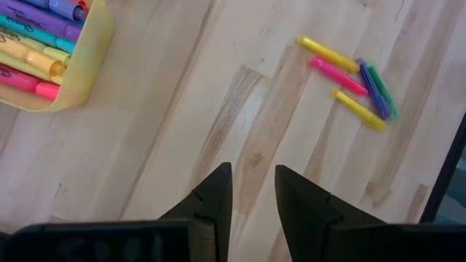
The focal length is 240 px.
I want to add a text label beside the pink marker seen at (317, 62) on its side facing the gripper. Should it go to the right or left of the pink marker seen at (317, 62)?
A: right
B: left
B
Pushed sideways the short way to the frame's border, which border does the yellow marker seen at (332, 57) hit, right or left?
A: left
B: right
B
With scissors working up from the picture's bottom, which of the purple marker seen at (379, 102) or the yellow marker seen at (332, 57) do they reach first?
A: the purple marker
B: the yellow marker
A
